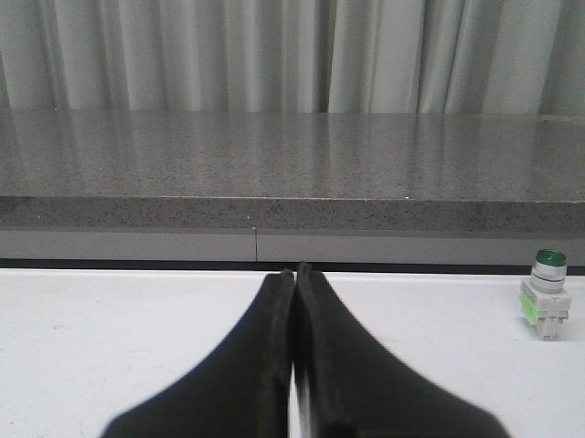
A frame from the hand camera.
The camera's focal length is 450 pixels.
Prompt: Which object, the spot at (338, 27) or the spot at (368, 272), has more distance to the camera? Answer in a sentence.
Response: The farther one is the spot at (338, 27).

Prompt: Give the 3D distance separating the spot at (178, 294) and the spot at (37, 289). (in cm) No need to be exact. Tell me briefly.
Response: Just about 16 cm.

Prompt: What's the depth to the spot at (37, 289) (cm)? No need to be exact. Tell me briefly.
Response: Looks like 50 cm.

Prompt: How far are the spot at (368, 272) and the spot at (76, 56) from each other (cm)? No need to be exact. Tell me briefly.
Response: About 89 cm, straight-line.

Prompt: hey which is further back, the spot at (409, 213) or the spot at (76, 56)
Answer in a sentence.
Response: The spot at (76, 56) is the farther one.

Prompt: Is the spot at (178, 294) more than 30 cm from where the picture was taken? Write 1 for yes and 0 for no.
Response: 1

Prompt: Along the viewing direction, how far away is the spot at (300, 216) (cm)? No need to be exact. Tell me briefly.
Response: Roughly 52 cm.

